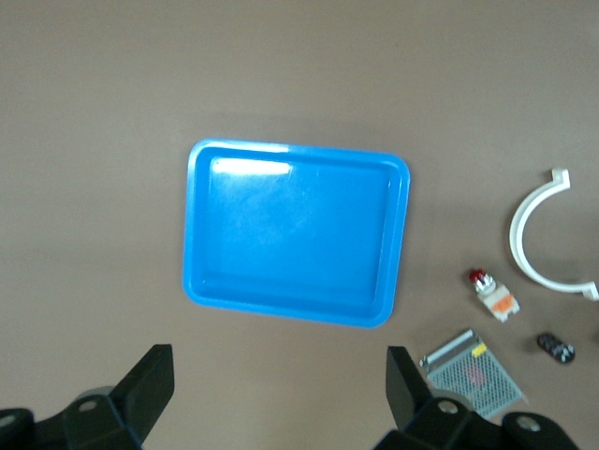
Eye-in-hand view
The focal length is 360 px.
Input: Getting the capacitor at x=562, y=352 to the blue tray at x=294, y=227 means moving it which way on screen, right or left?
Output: Left
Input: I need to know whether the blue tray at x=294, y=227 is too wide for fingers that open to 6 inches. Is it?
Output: Yes
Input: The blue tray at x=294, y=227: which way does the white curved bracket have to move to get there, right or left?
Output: Left
